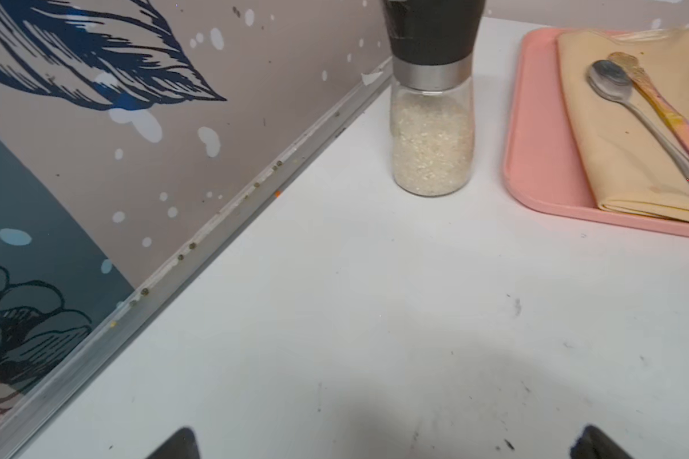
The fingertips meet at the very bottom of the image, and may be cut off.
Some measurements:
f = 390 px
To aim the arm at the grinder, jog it 28 millimeters to the right and 57 millimeters up.
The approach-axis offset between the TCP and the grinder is 178 millimeters.
